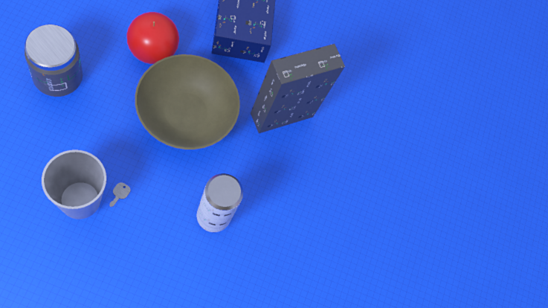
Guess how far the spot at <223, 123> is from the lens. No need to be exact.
Close to 1039 millimeters.
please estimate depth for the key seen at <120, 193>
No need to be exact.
It's roughly 984 millimeters from the lens.
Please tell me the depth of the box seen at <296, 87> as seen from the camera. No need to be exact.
Roughly 933 millimeters.
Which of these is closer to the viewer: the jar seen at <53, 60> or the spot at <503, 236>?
It looks like the jar seen at <53, 60> is nearer.
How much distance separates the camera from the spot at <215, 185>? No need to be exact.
881 millimeters.
